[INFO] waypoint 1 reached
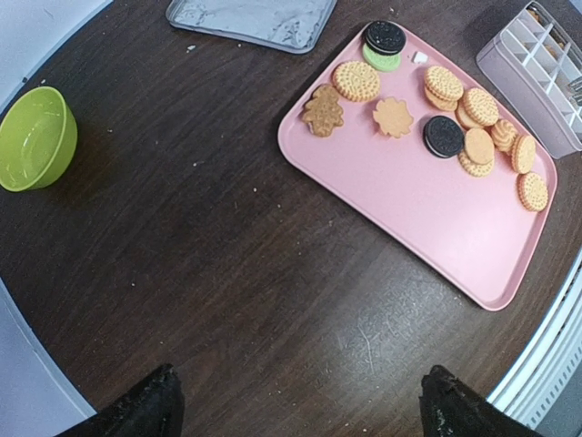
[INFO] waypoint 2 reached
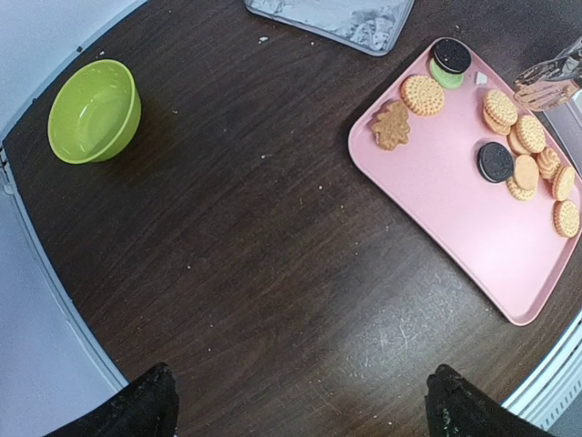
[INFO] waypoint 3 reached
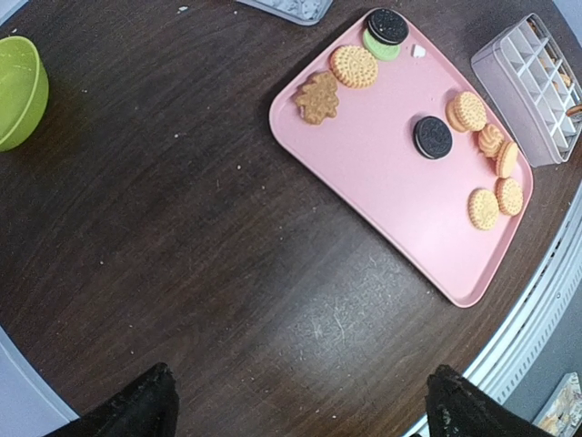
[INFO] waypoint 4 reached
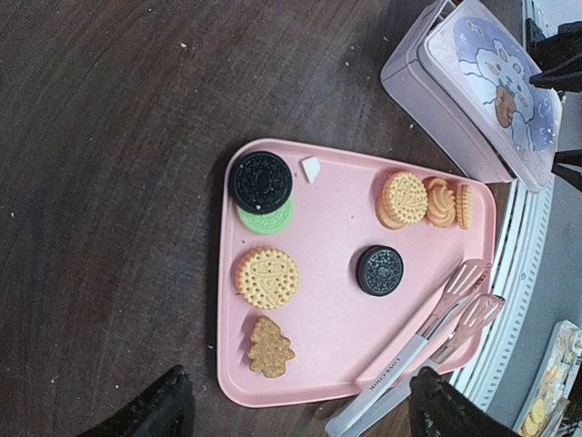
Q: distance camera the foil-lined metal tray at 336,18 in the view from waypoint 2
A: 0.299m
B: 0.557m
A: A
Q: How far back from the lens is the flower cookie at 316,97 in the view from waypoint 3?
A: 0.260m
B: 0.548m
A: A
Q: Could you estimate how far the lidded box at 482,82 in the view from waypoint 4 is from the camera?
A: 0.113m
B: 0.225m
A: B
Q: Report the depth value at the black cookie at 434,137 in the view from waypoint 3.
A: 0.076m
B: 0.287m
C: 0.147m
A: B
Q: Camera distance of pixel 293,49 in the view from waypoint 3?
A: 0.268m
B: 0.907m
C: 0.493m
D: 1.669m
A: A
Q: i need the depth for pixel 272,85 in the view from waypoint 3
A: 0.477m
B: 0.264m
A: B
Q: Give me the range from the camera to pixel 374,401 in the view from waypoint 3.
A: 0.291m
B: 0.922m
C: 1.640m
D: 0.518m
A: A
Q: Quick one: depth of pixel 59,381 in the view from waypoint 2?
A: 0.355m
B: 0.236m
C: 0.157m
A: B
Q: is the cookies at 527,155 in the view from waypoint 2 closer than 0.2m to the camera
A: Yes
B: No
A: B
